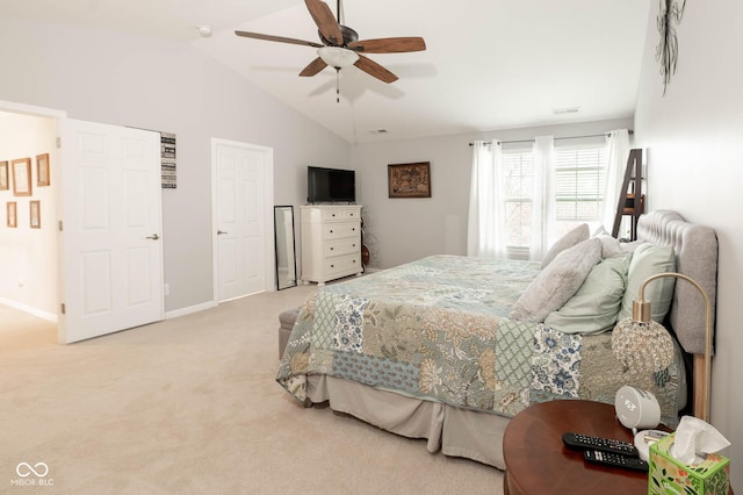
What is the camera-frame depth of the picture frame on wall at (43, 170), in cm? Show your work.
Opposite edges: (42, 153), (43, 186)
True size across the line of sight ≈ 34.5 cm
Size in the image = √((43 − 42)² + (186 − 153)²) = 33 px
Focal length ≈ 420 px
Depth = focal length × true size ÷ size in the image = 420 × 34.5 ÷ 33 = 439.1 cm
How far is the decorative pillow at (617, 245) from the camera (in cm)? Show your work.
Opposite edges: (590, 235), (632, 253)
True size across the line of sight ≈ 25.7 cm
Size in the image = √((632 − 590)² + (253 − 235)²) = 46 px
Depth = focal length × true size ÷ size in the image = 420 × 25.7 ÷ 46 = 234.7 cm
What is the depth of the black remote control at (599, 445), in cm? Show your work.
Opposite edges: (562, 440), (637, 449)
True size across the line of sight ≈ 20.1 cm
Size in the image = √((637 − 562)² + (449 − 440)²) = 76 px
Depth = focal length × true size ÷ size in the image = 420 × 20.1 ÷ 76 = 111.1 cm
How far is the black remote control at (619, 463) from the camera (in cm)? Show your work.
Opposite edges: (583, 455), (648, 466)
True size across the line of sight ≈ 16.7 cm
Size in the image = √((648 − 583)² + (466 − 455)²) = 66 px
Depth = focal length × true size ÷ size in the image = 420 × 16.7 ÷ 66 = 106.3 cm
